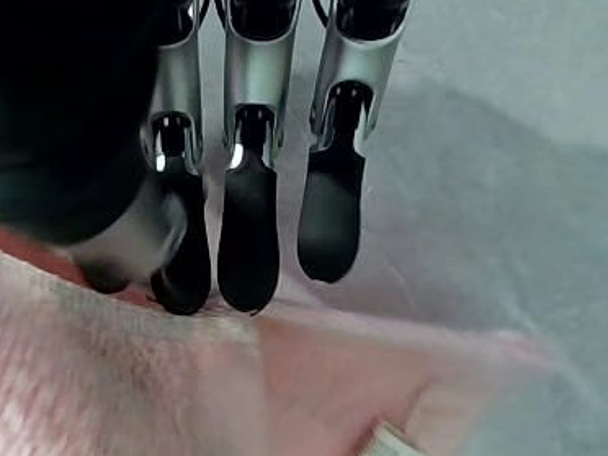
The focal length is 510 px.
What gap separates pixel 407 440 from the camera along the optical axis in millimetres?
251

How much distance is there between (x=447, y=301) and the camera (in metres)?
0.224

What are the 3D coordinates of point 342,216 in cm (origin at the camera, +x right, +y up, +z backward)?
(1.0, 0.3, -14.7)

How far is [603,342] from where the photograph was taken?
0.799 ft

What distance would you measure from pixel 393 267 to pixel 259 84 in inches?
4.14

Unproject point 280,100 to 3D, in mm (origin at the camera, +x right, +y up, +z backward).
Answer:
(-7, 35, -143)

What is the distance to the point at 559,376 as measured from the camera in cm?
24.8

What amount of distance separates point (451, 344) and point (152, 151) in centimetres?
16.0

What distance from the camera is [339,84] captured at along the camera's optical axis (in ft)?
0.437

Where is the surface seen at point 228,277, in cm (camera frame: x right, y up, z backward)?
(-2.0, -1.3, -13.4)

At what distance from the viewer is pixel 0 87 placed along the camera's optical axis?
0.182 feet

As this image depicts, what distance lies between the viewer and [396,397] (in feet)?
0.787

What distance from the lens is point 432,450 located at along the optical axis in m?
0.256

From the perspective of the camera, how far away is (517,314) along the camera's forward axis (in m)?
0.231
